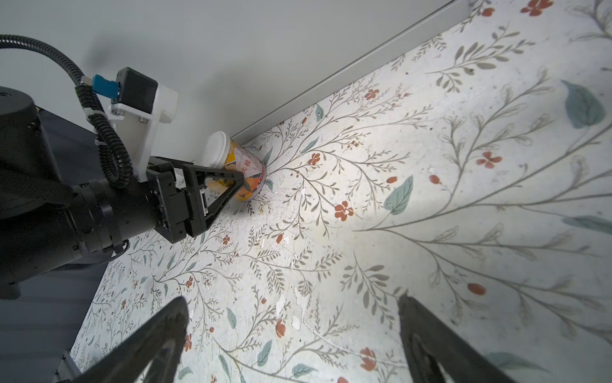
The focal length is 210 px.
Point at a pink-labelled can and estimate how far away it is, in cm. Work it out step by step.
Position in the image: (224, 154)
Edge pixels: (206, 143), (261, 189)
Apparent size = √((261 - 206)² + (189 - 143)²) = 72 px
Physical size ≈ 9.0 cm
Distance from the camera = focal length · physical size / apparent size = 210 · 9.0 / 72 = 26.2 cm
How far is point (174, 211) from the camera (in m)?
0.201
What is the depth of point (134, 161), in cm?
20.1
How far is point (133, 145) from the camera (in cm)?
19.9
